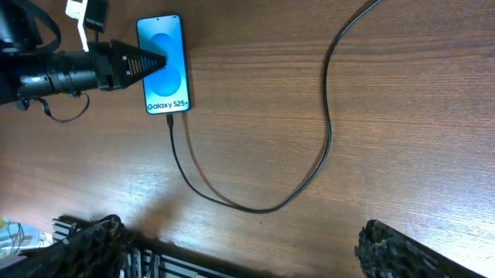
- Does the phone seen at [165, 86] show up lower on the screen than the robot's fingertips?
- no
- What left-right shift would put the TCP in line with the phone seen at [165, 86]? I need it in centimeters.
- 13.5 centimetres to the left
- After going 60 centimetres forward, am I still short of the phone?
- no
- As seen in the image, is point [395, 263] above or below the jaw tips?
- below
